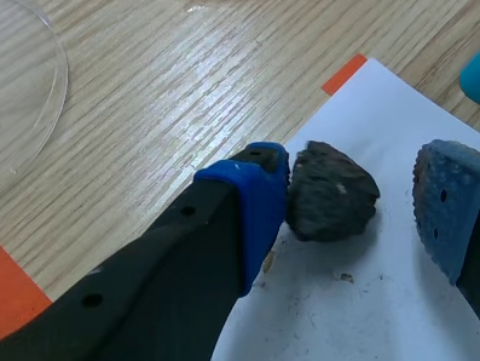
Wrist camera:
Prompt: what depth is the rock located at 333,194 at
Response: 13.2 centimeters

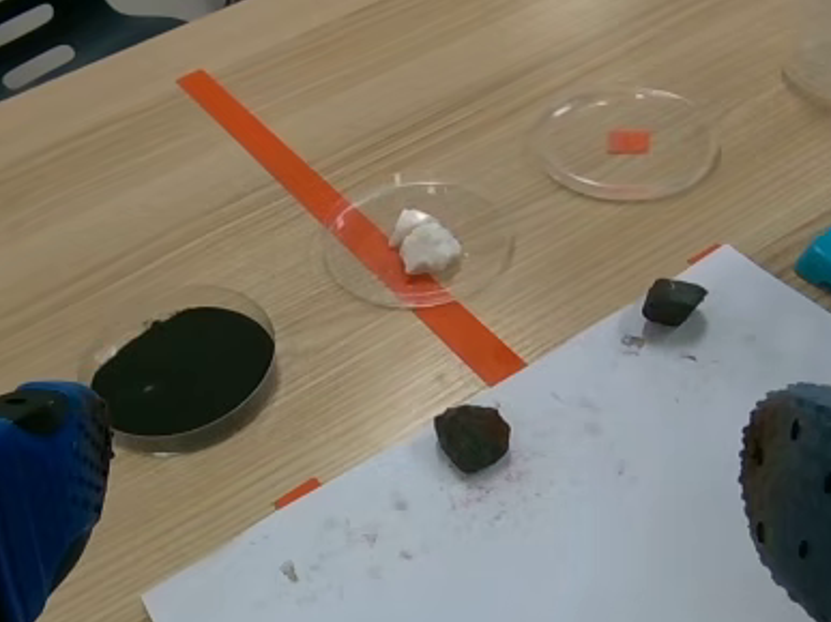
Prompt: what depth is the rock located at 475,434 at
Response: 32.1 centimeters

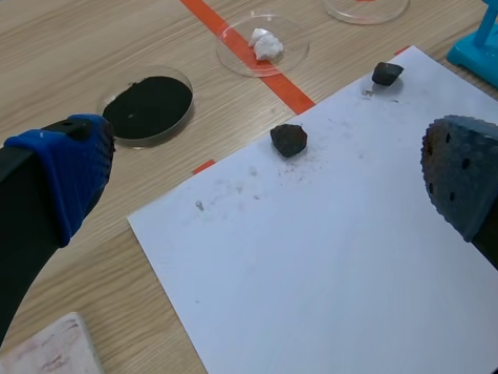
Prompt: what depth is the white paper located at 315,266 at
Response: 27.2 centimeters

